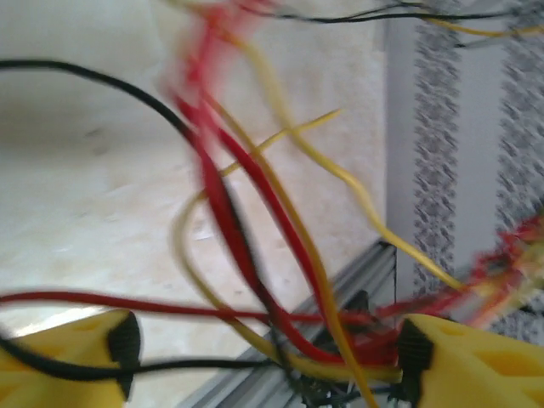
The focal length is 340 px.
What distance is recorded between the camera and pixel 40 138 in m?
0.13

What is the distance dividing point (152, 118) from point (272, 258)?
0.15m

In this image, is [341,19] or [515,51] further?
[515,51]

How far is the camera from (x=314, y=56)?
0.33 metres

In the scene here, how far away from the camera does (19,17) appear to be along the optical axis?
125mm

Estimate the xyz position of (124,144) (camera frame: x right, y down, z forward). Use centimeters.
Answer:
(-7.0, -3.0, 16.4)

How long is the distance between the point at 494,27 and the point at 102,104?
635 millimetres

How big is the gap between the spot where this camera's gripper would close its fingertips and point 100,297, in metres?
0.10

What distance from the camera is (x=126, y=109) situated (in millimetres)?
164

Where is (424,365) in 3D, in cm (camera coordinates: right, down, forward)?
(3.9, 3.9, 8.2)

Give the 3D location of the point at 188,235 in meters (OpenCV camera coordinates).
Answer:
(-0.047, 0.018, 0.202)

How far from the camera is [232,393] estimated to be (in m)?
0.24

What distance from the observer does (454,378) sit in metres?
0.07

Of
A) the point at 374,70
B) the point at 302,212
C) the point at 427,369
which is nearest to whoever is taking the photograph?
the point at 427,369

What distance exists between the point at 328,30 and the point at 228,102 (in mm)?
204

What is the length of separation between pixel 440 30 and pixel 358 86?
0.26 m

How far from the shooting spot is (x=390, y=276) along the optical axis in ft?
2.12

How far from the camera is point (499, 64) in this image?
54.0 centimetres

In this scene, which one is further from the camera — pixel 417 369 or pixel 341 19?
pixel 341 19

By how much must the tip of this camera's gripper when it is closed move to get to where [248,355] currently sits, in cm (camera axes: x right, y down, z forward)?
(-1.5, 8.1, 16.5)

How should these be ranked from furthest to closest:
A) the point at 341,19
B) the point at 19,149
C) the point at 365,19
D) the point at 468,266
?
the point at 468,266 > the point at 365,19 > the point at 341,19 > the point at 19,149

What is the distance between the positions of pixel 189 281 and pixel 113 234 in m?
0.06

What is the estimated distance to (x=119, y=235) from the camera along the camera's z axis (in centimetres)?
16.3

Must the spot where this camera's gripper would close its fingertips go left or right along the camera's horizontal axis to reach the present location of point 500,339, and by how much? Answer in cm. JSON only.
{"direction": "right", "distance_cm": 5.2}

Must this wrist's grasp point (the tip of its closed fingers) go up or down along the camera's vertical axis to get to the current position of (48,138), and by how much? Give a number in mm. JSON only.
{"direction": "up", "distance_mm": 62}

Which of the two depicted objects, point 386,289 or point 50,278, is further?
point 386,289

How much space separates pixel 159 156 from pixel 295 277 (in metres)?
0.19
